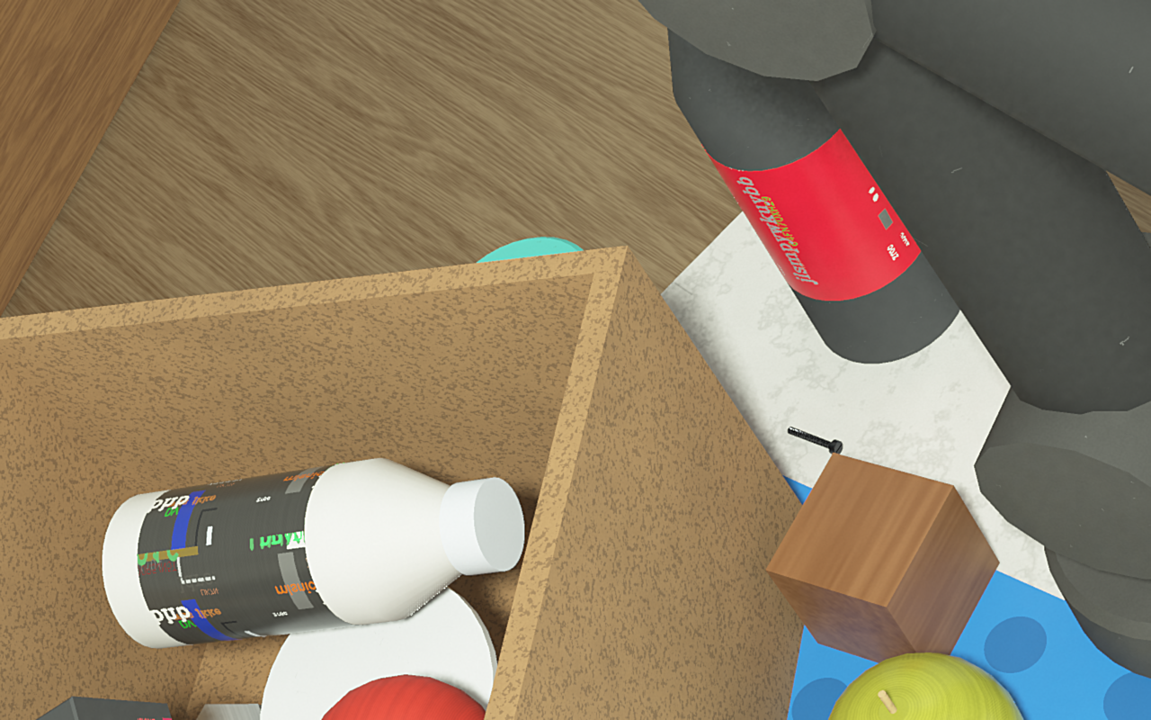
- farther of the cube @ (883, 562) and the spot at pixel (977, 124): the cube @ (883, 562)
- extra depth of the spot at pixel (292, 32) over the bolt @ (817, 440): 59.1 inches
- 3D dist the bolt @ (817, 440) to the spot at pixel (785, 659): 3.8 inches
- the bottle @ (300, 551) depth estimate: 36.4 inches
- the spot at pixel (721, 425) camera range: 37.6 inches
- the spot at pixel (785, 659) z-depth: 38.8 inches
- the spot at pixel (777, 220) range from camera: 39.4 inches
